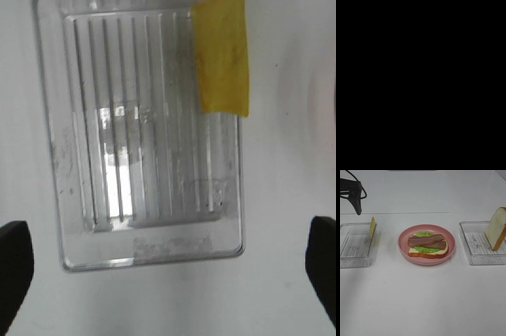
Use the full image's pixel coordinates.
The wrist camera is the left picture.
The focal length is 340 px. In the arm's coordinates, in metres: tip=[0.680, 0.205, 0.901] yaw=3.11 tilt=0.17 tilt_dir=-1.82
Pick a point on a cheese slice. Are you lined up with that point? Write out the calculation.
Cheese slice: at (221, 59)
Spot straight below the gripper: (158, 150)
Offset right in the picture ≈ 0.043 m
Offset up in the picture ≈ 0.072 m
Picture right, in the arm's axes = (cos(yaw), sin(yaw)) = (cos(3.11), sin(3.11)) = (-1.000, 0.032)
Picture up, in the arm's axes = (-sin(yaw), cos(yaw)) = (-0.032, -1.000)
Move = offset right × picture right + offset up × picture up = 0.043 × (-1.000, 0.032) + 0.072 × (-0.032, -1.000) = (-0.045, -0.071) m
Goal = tip + move = (0.680, 0.205) + (-0.045, -0.071) = (0.635, 0.134) m
Distance to move = √((-0.045)² + (-0.071)²) = 0.084 m
Lined up (within 0.02 m)? 0.084 ≥ 0.02, so no
